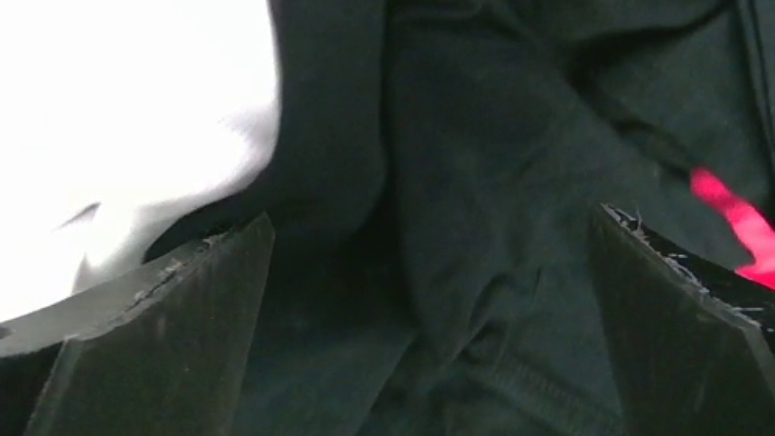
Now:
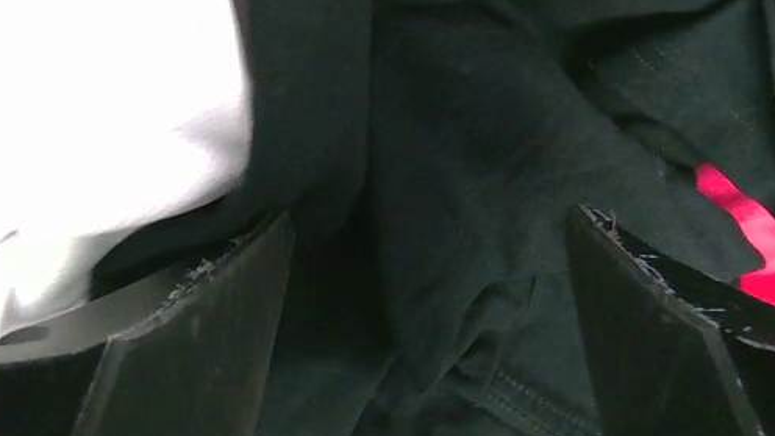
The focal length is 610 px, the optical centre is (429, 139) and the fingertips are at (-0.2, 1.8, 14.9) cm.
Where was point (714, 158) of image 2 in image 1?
[706, 161]
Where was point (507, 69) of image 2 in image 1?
[515, 78]
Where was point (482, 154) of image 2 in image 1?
[493, 154]
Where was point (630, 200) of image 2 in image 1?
[628, 199]
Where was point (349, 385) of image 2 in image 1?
[373, 362]
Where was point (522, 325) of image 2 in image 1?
[528, 313]
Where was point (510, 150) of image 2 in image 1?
[518, 152]
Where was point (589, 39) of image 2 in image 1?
[589, 52]
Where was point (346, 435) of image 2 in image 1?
[367, 407]
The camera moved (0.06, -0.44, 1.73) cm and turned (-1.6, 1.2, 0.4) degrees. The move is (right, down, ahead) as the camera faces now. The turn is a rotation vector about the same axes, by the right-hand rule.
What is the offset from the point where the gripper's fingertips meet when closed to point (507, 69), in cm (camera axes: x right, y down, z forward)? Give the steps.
Same point in image 1: (515, 78)
Lens distortion: small
Corrected for the turn = (515, 78) rotated by (1.6, -1.2, -0.4) degrees = (502, 60)
Disparity in y = 60 - 69 = -9 px, too small to triangulate
Depth ~ 15.0 cm
Right of the camera = (x - centre x) * depth / focal length = (507 - 429) * 15.0 / 610 = 1.9 cm
Down from the camera = (y - centre y) * depth / focal length = (69 - 139) * 15.0 / 610 = -1.7 cm
From the fingertips = (right, down, depth) - fingertips = (1.9, -1.7, 15.0) - (-0.2, 1.8, 14.9) = (2.1, -3.5, 0.1) cm
Between the fingers? no
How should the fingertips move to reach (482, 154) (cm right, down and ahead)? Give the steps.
Same point in image 1: (493, 154)
Lens distortion: small
Corrected for the turn = (493, 154) rotated by (1.6, -1.2, -0.4) degrees = (480, 137)
Disparity in y = 137 - 154 = -17 px
Pixels from centre = 137 - 139 = -2 px
Depth = (focal length * move down - pixels from centre * move ahead) / disparity = (610 * (-0.44) - (-2) * 1.73) / (-17) = (-268.4 - (-3.46)) / (-17) = -264.94 / (-17) = 15.6 cm
Right of the camera = (x - centre x) * depth / focal length = (482 - 429) * 15.6 / 610 = 1.4 cm
Down from the camera = (y - centre y) * depth / focal length = (154 - 139) * 15.6 / 610 = 0.4 cm
From the fingertips = (right, down, depth) - fingertips = (1.4, 0.4, 15.6) - (-0.2, 1.8, 14.9) = (1.6, -1.4, 0.7) cm
Between the fingers? maybe
